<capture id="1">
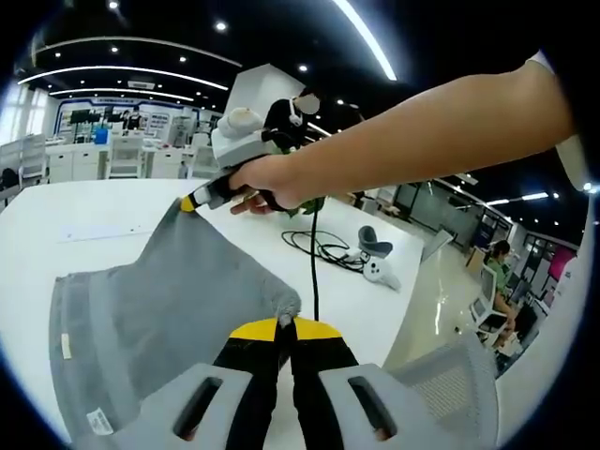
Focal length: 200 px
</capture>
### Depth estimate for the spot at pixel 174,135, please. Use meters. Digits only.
2.72

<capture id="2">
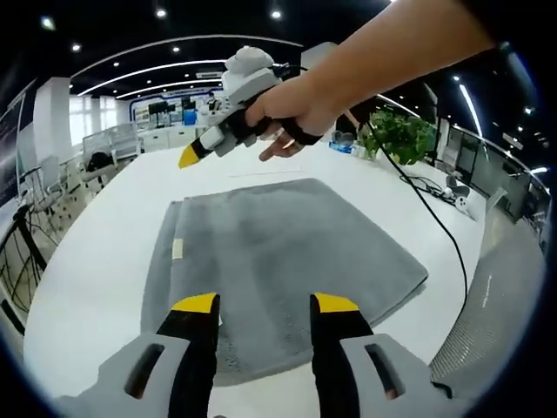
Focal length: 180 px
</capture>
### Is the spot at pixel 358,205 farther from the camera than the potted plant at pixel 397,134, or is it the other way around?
potted plant at pixel 397,134

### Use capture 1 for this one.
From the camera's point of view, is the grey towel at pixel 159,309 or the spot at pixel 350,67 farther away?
spot at pixel 350,67

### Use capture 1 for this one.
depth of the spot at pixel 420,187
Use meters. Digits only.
5.53

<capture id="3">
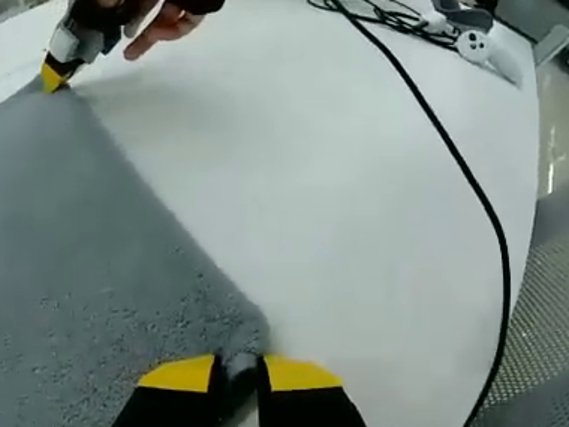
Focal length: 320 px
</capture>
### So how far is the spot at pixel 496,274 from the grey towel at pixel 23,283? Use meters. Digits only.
0.27

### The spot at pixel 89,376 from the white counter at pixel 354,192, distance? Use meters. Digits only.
0.17

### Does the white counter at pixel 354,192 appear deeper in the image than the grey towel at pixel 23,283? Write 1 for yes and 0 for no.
1

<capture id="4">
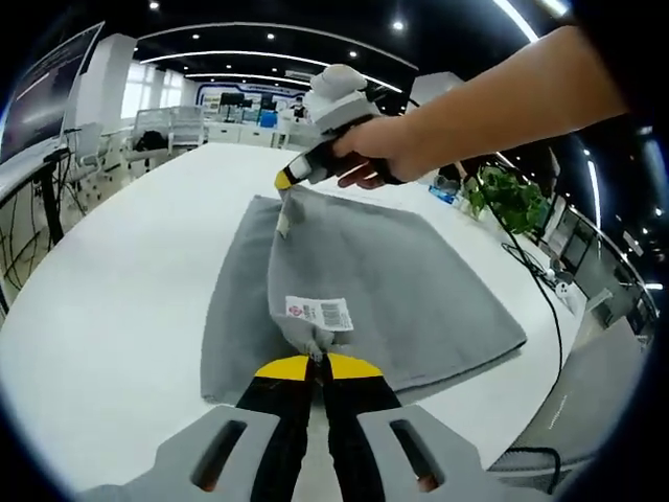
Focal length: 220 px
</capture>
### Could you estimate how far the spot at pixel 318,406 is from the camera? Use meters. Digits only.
0.11

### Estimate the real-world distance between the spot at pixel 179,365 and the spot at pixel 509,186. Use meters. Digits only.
1.03

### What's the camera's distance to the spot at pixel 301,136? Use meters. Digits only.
2.55

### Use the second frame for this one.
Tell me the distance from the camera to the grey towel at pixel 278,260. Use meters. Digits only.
0.24

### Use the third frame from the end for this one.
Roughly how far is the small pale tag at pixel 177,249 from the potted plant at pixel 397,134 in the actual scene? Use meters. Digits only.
0.91

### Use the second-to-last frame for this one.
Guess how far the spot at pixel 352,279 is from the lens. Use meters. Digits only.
0.16

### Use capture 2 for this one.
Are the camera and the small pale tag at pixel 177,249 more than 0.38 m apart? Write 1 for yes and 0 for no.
0

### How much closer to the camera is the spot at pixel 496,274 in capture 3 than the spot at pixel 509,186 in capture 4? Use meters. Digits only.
0.46

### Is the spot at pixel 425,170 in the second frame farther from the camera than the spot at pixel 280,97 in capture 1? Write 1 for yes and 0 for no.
0

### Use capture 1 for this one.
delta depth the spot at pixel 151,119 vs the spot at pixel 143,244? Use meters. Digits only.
3.83

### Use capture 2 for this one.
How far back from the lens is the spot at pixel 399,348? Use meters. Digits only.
0.05

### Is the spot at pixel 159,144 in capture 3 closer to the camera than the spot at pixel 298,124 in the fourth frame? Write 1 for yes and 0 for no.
1

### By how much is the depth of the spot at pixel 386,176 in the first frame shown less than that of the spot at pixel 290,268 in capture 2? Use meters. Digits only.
0.05

